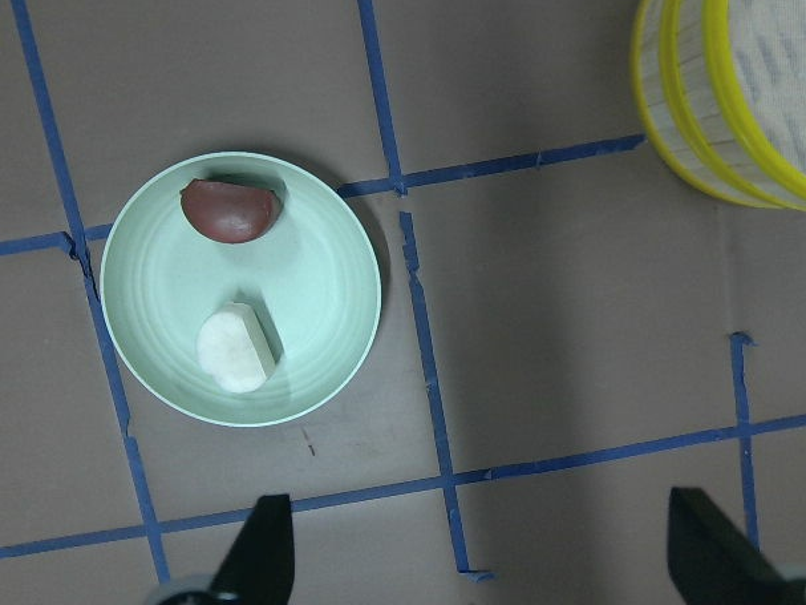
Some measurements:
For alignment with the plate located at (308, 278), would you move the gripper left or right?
To line up with the plate, the gripper must shift left.
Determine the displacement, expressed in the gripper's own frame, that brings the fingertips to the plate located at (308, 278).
The fingertips will meet the plate located at (308, 278) after a gripper-frame move of 0.104 meters to the left, 0.030 meters up and 0.305 meters forward.
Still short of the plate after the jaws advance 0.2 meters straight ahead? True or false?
True
